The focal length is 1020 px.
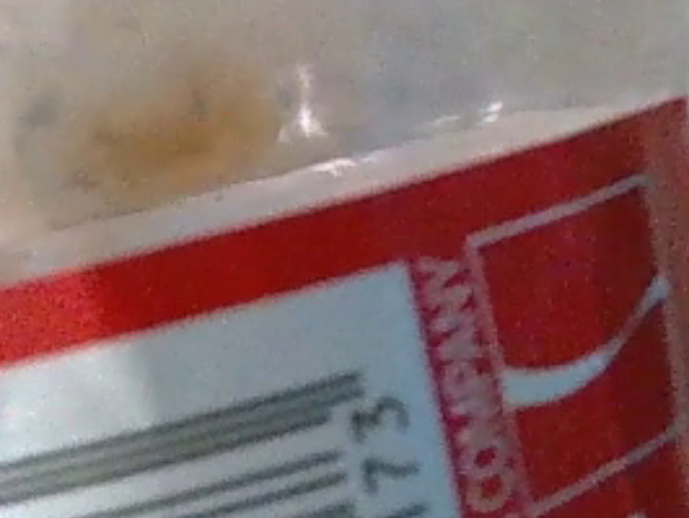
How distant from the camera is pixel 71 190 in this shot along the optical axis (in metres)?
0.095

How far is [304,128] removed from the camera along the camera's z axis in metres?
0.096

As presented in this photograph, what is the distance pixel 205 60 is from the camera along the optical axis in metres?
0.095

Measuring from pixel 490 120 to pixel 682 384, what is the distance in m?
0.046

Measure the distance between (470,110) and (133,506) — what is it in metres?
0.062

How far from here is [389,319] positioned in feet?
0.152

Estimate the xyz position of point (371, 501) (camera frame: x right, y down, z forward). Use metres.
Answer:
(0.001, 0.011, 0.046)

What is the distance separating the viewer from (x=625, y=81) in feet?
0.319

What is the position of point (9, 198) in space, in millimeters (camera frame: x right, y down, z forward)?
(-31, -6, 95)

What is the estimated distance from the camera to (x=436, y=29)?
0.096 meters

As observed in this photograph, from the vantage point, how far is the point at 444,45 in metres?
0.096

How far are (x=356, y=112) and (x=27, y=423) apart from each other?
5.8 centimetres

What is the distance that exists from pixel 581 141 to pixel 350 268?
0.015 m

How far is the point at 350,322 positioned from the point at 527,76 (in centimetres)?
5.7

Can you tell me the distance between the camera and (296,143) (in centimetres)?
9.6

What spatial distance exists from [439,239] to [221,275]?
10mm

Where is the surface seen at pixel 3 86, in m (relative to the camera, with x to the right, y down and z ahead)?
(-0.031, -0.016, 0.094)

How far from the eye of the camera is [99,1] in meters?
0.094
